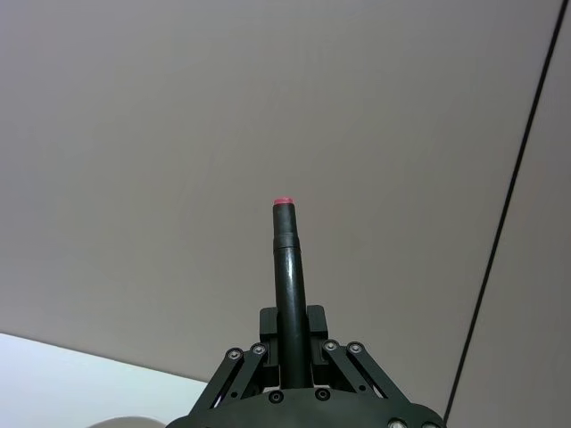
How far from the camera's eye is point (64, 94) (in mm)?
350

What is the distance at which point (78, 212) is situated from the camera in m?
0.385

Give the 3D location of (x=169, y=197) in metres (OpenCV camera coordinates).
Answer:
(-0.115, -0.017, 0.356)

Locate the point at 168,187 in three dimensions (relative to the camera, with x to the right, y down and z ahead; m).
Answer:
(-0.116, -0.027, 0.354)

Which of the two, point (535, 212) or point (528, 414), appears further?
point (528, 414)

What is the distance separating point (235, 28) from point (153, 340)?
13.60 inches

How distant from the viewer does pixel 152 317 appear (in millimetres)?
403

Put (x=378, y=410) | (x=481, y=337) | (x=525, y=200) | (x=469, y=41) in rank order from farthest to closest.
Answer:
(x=481, y=337), (x=525, y=200), (x=469, y=41), (x=378, y=410)

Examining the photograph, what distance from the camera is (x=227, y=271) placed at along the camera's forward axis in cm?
36.5

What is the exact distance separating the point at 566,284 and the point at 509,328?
0.060m

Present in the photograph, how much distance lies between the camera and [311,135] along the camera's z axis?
309mm

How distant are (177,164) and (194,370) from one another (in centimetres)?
24.1

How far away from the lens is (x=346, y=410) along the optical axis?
0.098 meters

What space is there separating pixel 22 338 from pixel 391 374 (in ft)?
1.477

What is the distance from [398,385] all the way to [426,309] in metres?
0.092

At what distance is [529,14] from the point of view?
250mm

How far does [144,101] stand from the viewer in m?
0.334

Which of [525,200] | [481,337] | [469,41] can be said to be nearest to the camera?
[469,41]

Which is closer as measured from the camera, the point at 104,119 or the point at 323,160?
the point at 323,160

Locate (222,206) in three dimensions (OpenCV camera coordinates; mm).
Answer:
(-60, -8, 346)

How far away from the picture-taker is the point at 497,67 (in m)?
0.264

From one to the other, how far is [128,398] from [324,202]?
0.298m

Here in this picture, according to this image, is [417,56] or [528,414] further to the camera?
[528,414]
